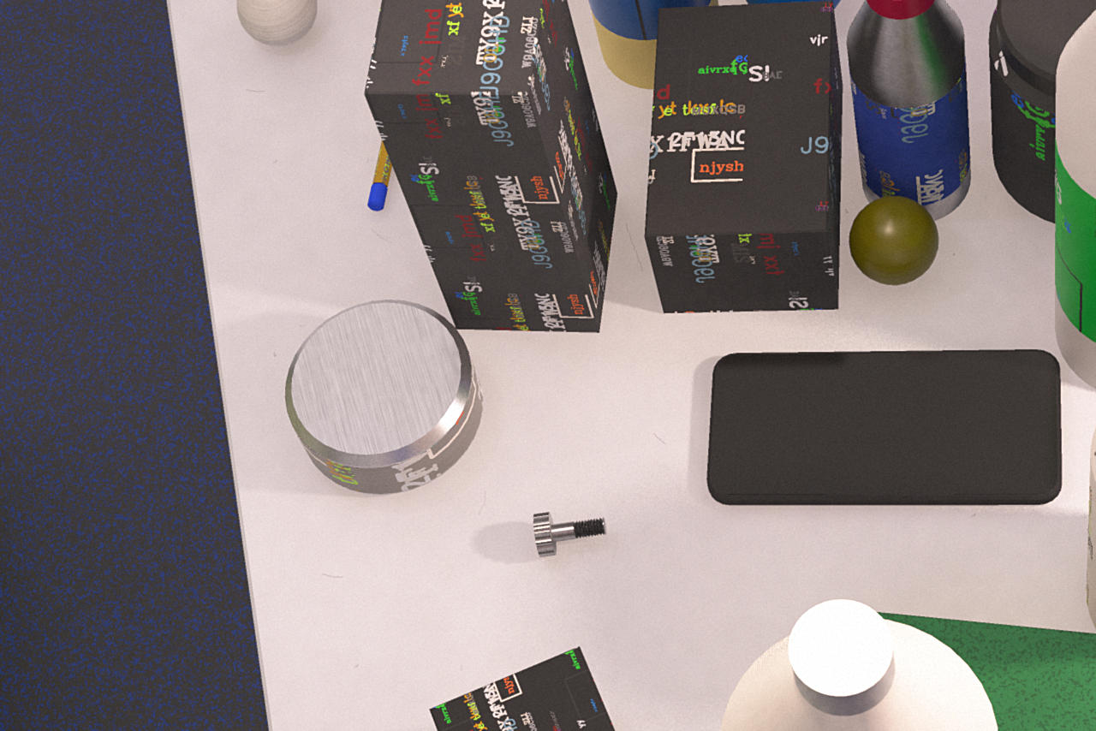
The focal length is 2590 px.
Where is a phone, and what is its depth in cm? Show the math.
Location: (885, 428)
Opposite edges: (710, 428), (1061, 426)
Span in pixels = sqrt((1061 - 710)^2 + (428 - 426)^2) = 351 px
True span: about 15.1 cm
Distance = focal length * true span / span in pixels = 2590 * 15.1 / 351 = 111.4 cm
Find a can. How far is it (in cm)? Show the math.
Location: (384, 396)
Opposite edges: (348, 308), (419, 486)
Span in pixels = sqrt((419 - 348)^2 + (486 - 308)^2) = 192 px
True span: about 8.8 cm
Distance = focal length * true span / span in pixels = 2590 * 8.8 / 192 = 118.7 cm
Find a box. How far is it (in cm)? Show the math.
Location: (746, 158)
Opposite edges: (649, 157), (841, 157)
Span in pixels = 841 - 649 = 192 px
True span: about 8.8 cm
Distance = focal length * true span / span in pixels = 2590 * 8.8 / 192 = 118.7 cm
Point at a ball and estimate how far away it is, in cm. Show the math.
Location: (893, 240)
Opposite edges: (862, 272), (925, 209)
Span in pixels = sqrt((925 - 862)^2 + (272 - 209)^2) = 89 px
True span: about 3.9 cm
Distance = focal length * true span / span in pixels = 2590 * 3.9 / 89 = 113.5 cm
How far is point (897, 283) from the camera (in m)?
1.151
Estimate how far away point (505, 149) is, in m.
1.055
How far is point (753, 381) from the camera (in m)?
1.146
